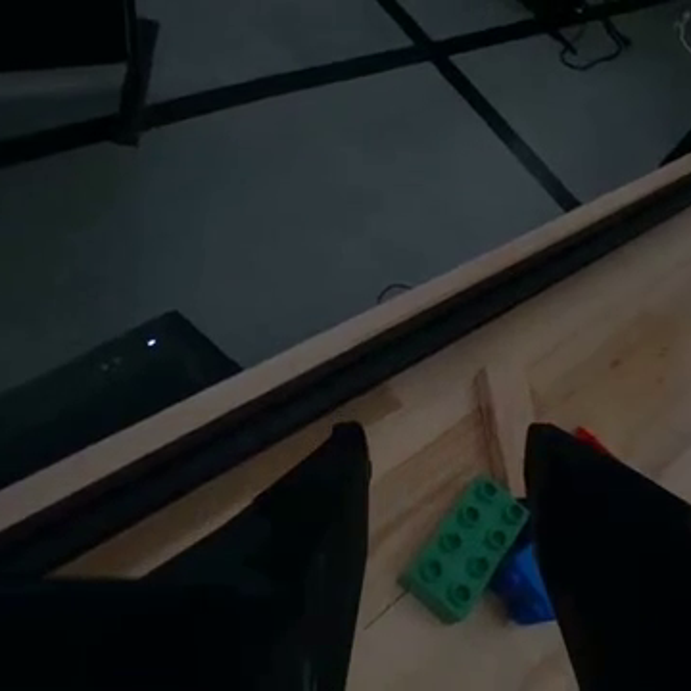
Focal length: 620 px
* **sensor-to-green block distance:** 27.6 cm
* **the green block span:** 6.5 cm
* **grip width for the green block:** 3.1 cm
